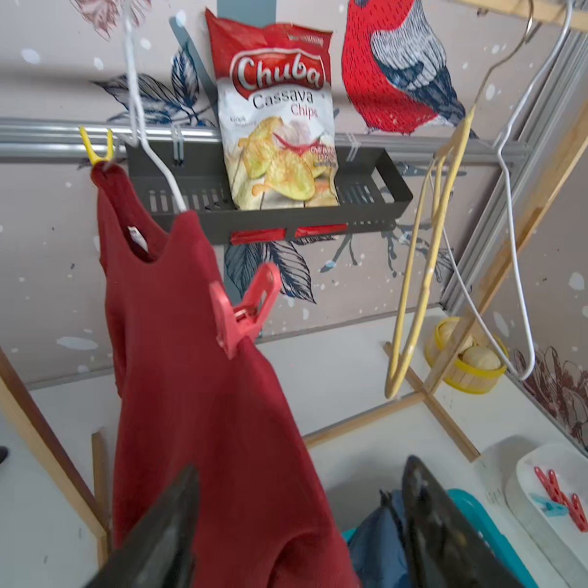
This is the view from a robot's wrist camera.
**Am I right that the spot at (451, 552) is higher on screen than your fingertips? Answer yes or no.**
no

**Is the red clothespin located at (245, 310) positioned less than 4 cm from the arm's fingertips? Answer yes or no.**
no

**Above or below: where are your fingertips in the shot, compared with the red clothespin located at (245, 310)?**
below

